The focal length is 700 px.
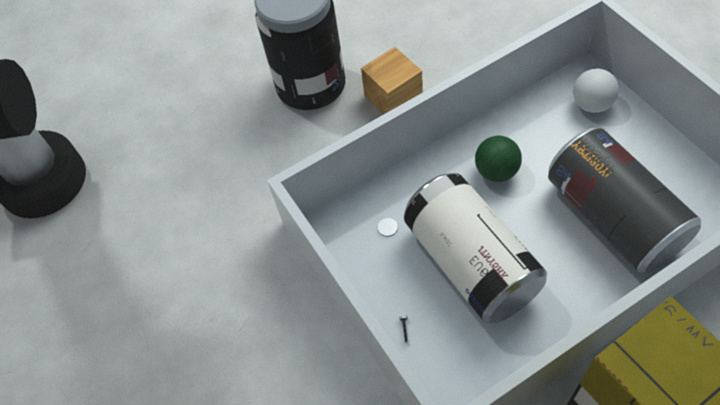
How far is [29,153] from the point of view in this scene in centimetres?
65.6

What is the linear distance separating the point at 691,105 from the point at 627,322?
0.224m

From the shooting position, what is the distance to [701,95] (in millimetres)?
635

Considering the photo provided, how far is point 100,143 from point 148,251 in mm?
152

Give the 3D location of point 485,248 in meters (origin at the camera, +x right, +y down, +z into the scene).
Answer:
(0.101, 0.037, 0.564)

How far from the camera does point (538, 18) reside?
0.783m

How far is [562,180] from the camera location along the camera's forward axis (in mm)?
621

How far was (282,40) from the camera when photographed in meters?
0.651

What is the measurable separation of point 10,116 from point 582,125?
0.528 m

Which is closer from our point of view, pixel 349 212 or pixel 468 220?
pixel 468 220

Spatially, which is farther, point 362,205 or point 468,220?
point 362,205

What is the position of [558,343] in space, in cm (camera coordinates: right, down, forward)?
(14.5, 10.3, 51.2)

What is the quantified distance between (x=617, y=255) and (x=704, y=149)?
14.6 centimetres

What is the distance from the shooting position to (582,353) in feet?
1.814

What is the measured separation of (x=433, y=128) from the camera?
2.245ft

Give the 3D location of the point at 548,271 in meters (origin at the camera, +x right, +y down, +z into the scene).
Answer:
(0.166, 0.061, 0.620)

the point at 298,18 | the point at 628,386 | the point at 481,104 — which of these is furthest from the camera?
the point at 481,104

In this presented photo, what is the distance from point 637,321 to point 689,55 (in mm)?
314

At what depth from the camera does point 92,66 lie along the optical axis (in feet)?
2.644

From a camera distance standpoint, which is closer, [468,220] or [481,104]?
[468,220]

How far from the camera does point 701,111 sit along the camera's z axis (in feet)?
2.114

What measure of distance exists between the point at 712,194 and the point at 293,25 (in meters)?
0.414

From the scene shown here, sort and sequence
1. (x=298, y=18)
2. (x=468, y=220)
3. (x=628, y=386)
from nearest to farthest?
(x=628, y=386) → (x=468, y=220) → (x=298, y=18)
